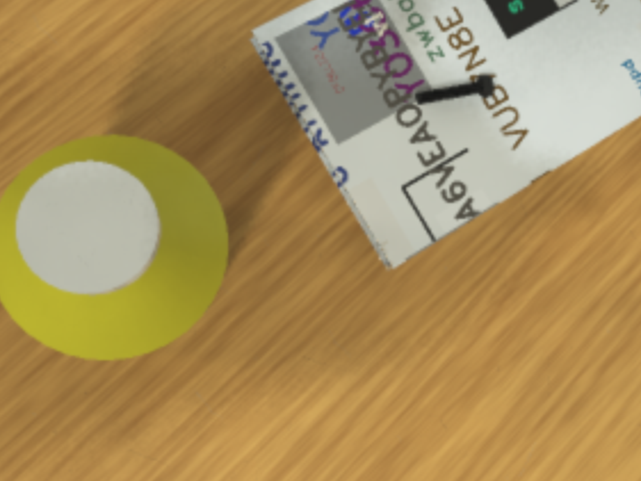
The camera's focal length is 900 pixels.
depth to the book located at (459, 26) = 16.2 inches
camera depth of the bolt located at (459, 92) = 15.8 inches
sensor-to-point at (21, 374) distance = 15.3 inches
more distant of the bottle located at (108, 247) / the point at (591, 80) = The point at (591, 80)
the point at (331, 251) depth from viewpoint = 16.1 inches
